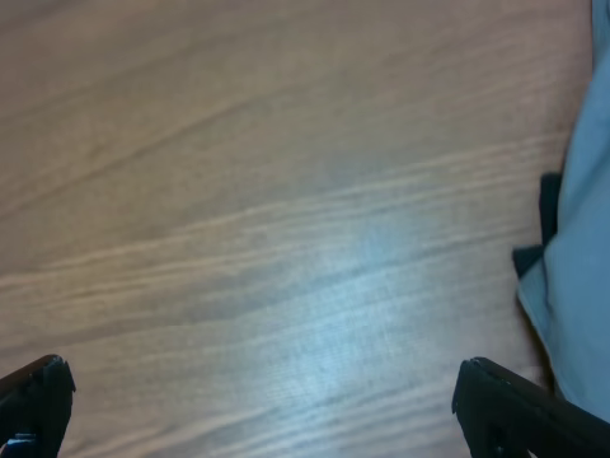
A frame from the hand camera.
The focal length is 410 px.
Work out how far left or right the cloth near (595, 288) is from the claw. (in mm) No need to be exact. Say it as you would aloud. Right by one hundred eighty-nine millimetres.
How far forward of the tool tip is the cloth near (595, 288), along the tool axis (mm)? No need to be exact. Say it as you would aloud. One hundred twenty-eight millimetres.
